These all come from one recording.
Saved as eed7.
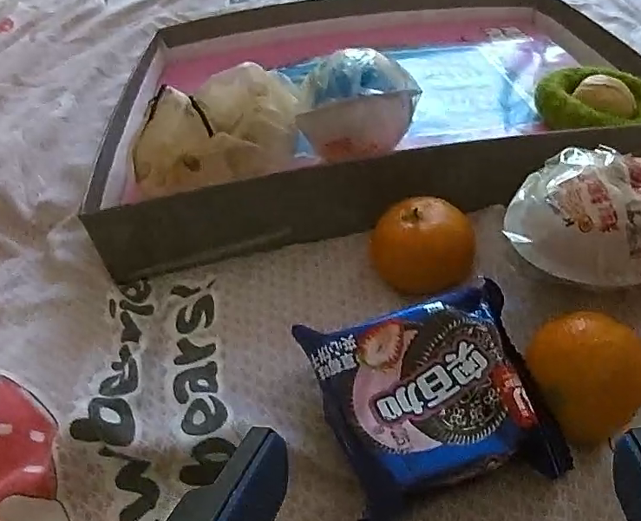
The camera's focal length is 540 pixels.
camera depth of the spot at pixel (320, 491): 14.9 cm
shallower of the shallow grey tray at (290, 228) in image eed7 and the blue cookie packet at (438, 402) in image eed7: the blue cookie packet
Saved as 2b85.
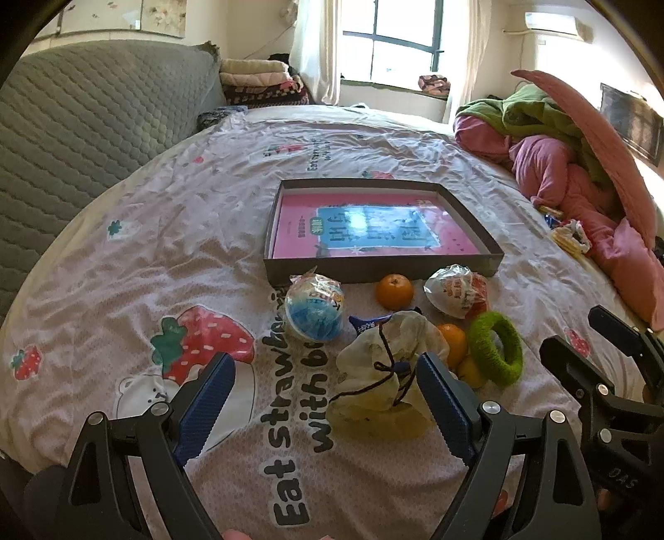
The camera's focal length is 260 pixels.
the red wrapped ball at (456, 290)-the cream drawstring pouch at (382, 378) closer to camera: the cream drawstring pouch
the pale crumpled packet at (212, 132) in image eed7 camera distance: 23.0 cm
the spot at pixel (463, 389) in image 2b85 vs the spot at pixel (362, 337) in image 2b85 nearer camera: the spot at pixel (463, 389) in image 2b85
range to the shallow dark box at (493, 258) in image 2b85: 28.0 cm
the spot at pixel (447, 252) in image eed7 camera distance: 18.5 cm
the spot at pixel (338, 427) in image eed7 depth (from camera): 14.3 cm
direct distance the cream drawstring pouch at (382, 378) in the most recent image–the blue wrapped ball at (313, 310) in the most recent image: 7.3 cm
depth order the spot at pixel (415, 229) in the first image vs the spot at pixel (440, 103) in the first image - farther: the spot at pixel (440, 103) in the first image
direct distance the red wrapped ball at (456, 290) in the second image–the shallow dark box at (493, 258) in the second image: 12.0 cm
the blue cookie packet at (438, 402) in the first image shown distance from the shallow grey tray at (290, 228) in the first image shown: 10.6 cm
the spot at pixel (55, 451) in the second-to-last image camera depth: 14.5 cm
